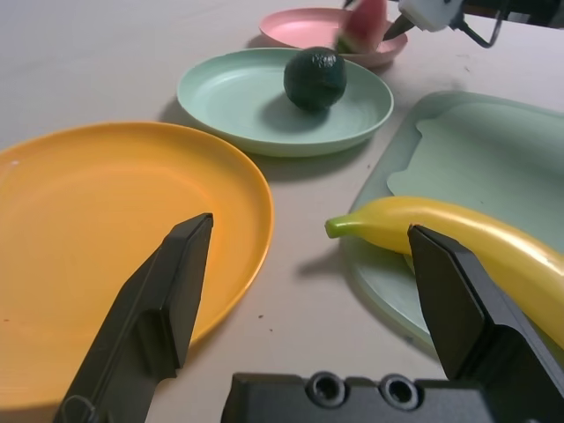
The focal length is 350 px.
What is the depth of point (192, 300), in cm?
10.2
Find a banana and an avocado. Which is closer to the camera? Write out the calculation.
Banana: at (525, 268), depth: about 16.4 cm
Avocado: at (314, 74), depth: about 29.3 cm
Depths: 16.4 < 29.3
Answer: banana
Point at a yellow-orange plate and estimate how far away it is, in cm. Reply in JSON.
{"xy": [92, 196], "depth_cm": 23.1}
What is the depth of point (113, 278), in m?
0.19
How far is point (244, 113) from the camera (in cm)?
31.9
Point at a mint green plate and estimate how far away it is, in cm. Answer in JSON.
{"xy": [232, 92], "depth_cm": 34.1}
